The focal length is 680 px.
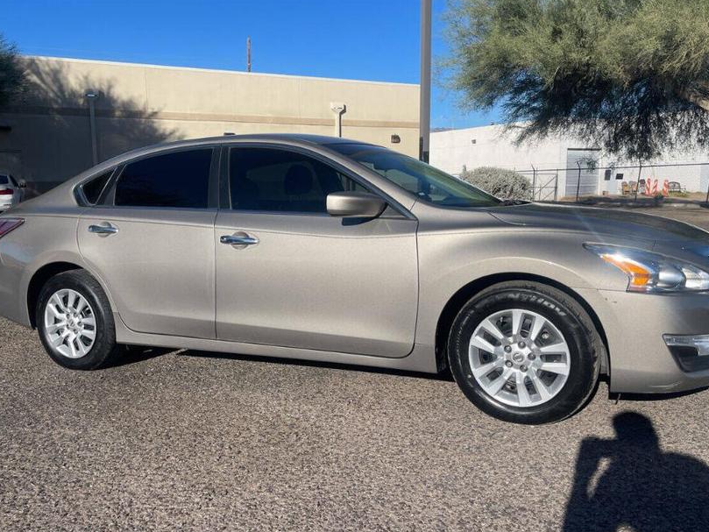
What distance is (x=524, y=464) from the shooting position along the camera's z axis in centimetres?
327

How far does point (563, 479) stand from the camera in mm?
3117

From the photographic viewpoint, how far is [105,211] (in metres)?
4.83

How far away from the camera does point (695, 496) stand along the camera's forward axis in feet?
9.67

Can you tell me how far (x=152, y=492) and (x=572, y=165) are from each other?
42656 mm

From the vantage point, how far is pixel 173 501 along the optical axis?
296 cm

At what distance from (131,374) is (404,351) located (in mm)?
2050

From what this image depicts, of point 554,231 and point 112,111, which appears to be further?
point 112,111

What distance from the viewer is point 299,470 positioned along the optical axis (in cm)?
325

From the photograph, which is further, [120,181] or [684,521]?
[120,181]

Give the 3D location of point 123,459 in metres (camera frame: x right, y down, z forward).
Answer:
(-1.15, 0.96, 3.38)

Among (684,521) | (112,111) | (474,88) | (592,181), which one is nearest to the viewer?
(684,521)

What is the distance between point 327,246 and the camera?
4.11 m

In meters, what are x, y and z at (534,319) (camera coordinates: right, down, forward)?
(0.97, 0.29, 3.67)

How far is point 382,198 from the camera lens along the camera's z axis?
161 inches

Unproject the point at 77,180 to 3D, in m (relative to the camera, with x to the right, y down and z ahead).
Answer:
(-2.09, -0.65, 5.09)

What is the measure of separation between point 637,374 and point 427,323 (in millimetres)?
1141

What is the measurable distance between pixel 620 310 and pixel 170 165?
3.14 m

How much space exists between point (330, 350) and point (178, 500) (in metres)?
1.43

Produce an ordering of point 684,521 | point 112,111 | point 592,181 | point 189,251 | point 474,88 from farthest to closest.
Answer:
point 592,181 → point 112,111 → point 474,88 → point 189,251 → point 684,521

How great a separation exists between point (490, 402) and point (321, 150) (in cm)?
191

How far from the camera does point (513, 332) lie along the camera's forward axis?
371 cm

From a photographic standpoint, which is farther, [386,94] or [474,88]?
[386,94]
